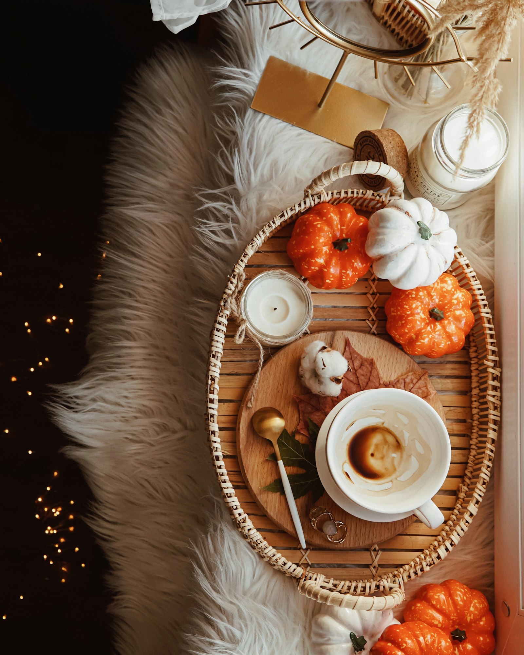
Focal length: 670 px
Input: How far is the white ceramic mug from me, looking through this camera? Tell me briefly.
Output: Roughly 22.2 in from the viewpoint.
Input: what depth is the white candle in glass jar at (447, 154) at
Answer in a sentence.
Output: The camera is 24.2 in from the white candle in glass jar at (447, 154).
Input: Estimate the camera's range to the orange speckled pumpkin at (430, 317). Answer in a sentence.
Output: The depth is 24.0 in.
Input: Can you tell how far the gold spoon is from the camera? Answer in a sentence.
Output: I'd say 23.4 in.
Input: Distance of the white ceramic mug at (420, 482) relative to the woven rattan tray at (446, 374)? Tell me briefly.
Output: Just about 4.9 in.
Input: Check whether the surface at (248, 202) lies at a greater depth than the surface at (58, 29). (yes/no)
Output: No.
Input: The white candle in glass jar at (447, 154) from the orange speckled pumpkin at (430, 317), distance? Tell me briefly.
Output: Roughly 5.9 in in a straight line.
